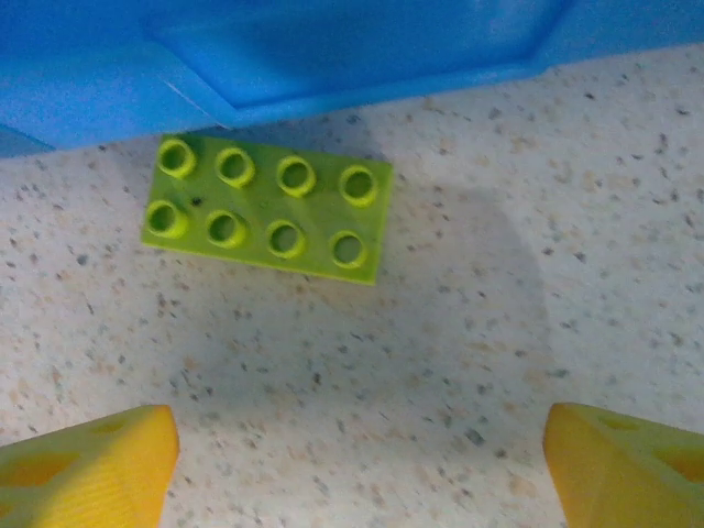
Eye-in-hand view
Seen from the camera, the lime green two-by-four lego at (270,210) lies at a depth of 0.11 metres.
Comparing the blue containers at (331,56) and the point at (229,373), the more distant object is the point at (229,373).
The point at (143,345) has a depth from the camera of 0.12 metres.
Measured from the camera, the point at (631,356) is 0.11 metres away.
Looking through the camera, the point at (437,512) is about 0.11 metres away.
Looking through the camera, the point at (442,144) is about 0.12 metres away.
